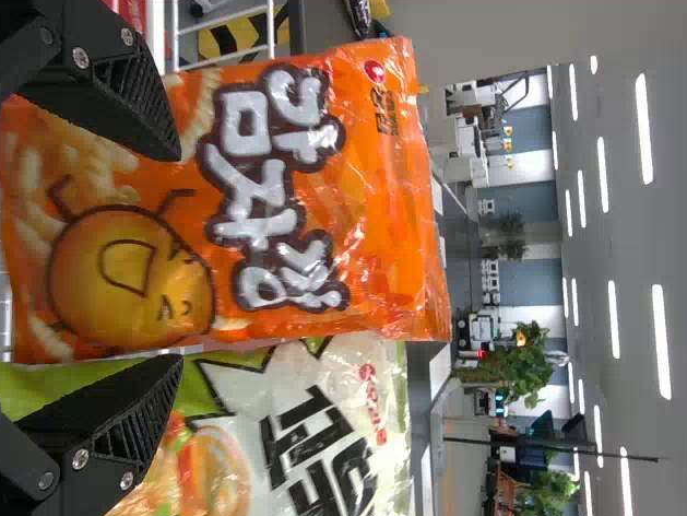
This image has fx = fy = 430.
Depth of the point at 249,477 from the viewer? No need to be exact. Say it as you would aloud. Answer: twenty centimetres
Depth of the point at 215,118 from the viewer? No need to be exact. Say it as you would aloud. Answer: twenty centimetres
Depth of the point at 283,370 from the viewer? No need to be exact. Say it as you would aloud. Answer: twenty-two centimetres
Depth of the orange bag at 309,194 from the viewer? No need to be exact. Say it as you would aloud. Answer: twenty centimetres
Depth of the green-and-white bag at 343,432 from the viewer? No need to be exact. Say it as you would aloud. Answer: twenty-two centimetres
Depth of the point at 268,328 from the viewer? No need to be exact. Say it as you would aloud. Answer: twenty-two centimetres
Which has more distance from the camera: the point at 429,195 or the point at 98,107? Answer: the point at 429,195
